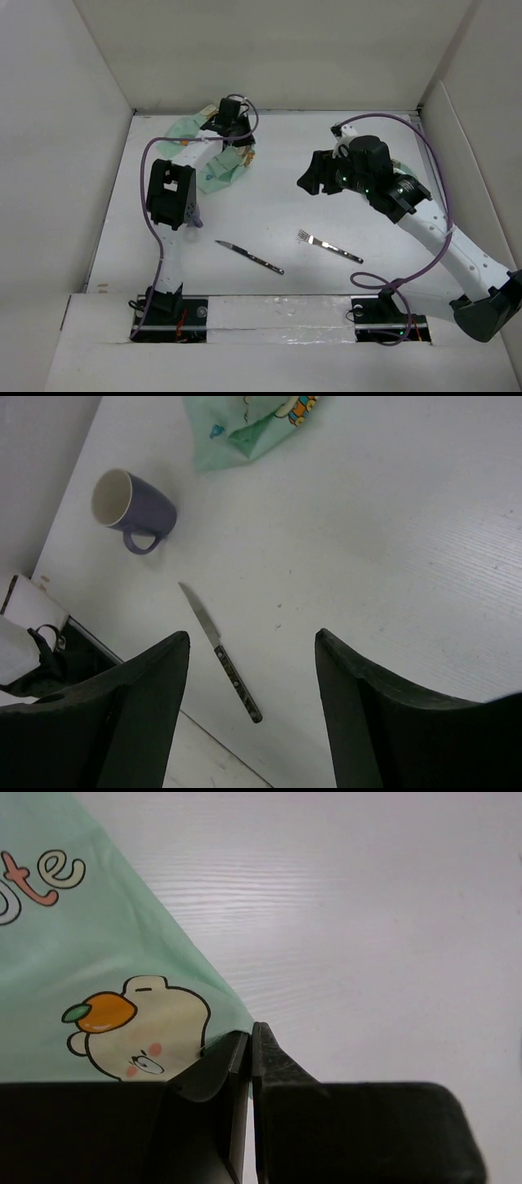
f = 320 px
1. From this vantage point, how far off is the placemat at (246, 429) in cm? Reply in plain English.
It's roughly 45.4 centimeters from the lens.
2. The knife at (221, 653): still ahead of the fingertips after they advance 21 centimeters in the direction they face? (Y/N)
N.
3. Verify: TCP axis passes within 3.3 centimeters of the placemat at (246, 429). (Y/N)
N.
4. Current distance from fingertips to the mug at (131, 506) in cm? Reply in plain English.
Estimated at 34.6 centimeters.
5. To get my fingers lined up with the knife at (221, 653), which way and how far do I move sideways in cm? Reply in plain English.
Estimate: 5.1 centimeters left.
